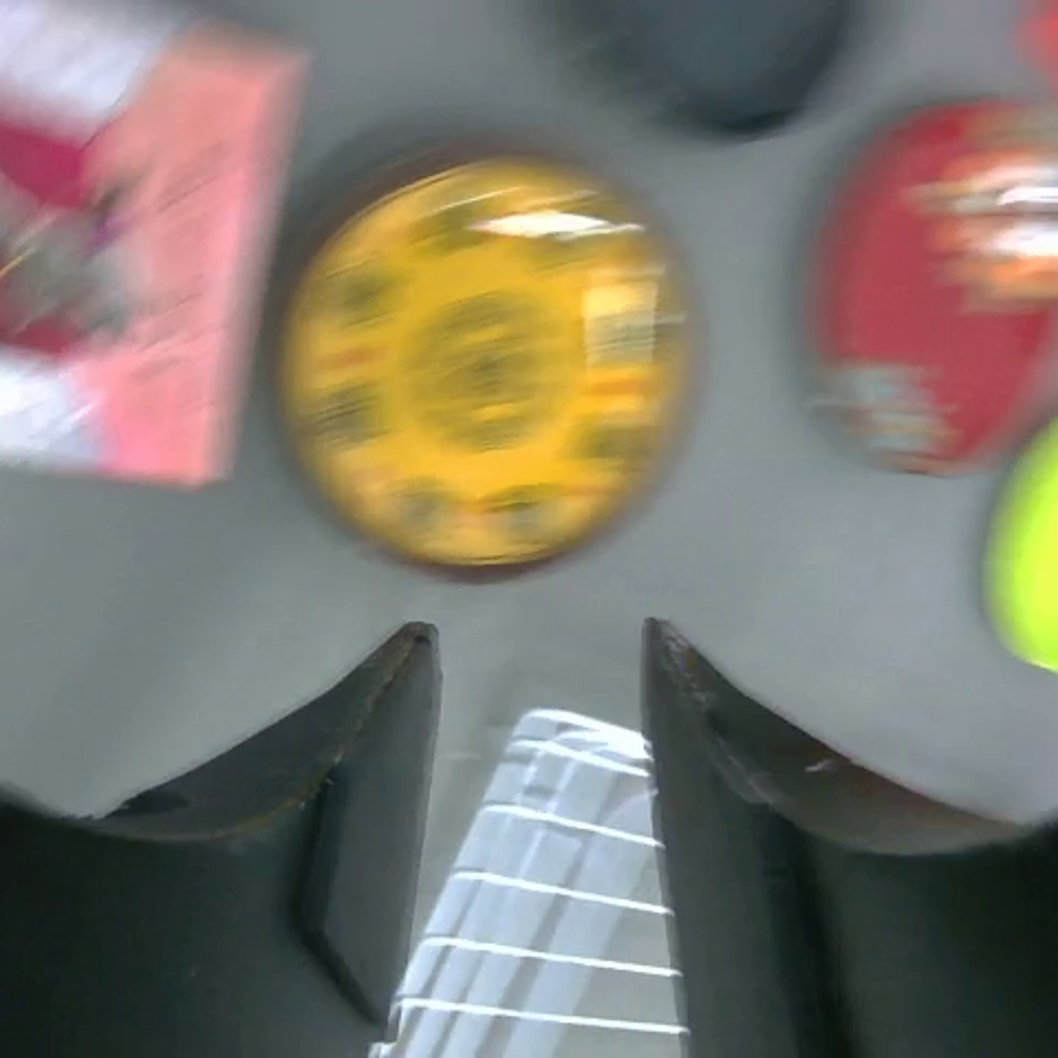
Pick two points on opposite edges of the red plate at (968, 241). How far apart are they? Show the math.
Actual span ≈ 18.7 cm
Edges: (863, 443), (1039, 110)
Span in pixels = √((1039 - 863)² + (443 - 110)²) = 377 px
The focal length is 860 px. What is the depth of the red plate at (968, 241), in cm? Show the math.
Depth = focal length × actual span / span in pixels = 860 × 18.7 / 377 = 42.7 cm
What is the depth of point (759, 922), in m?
0.063
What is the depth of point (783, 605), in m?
0.413
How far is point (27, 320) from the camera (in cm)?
25.6
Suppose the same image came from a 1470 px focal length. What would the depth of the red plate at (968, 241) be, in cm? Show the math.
Depth = focal length × actual span / span in pixels = 1470 × 18.7 / 377 = 72.9 cm
